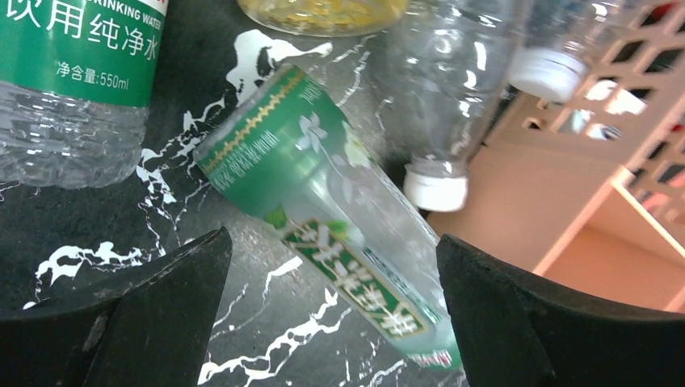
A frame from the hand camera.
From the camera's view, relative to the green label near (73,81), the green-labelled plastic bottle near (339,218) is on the right.
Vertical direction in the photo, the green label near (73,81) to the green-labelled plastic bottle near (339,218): down.
